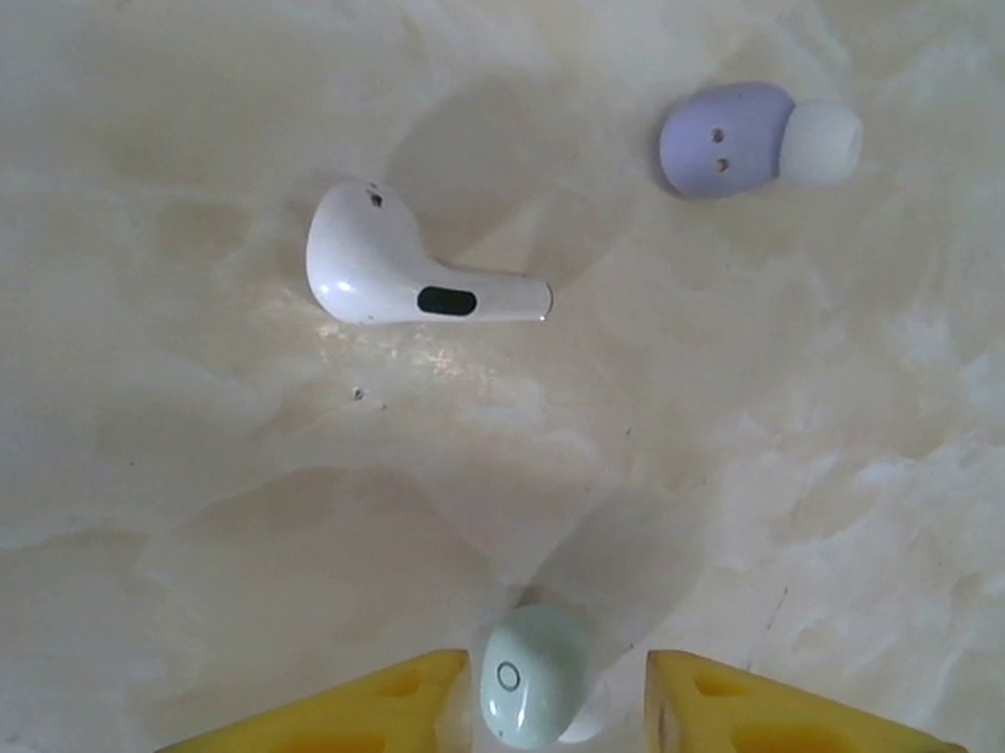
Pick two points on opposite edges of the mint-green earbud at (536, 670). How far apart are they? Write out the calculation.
Real size ≈ 2.1 cm
Edges: (536, 605), (536, 748)
Size in pixels = 748 - 605 = 143 px
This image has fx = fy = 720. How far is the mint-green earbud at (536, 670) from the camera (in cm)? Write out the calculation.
Depth = focal length × real size / size in pixels = 720 × 2.1 / 143 = 10.6 cm
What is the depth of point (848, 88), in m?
0.12
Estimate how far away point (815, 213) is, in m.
0.12
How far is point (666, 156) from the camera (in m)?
0.10
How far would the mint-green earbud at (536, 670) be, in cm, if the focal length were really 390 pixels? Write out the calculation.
Depth = focal length × real size / size in pixels = 390 × 2.1 / 143 = 5.7 cm
